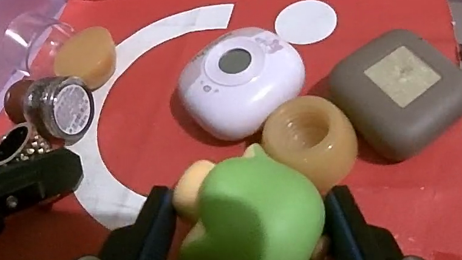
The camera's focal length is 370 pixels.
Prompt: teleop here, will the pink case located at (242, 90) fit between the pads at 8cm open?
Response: Yes.

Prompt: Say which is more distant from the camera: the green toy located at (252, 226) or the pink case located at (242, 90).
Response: pink case

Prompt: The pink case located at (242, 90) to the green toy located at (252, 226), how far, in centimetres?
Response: 6.0

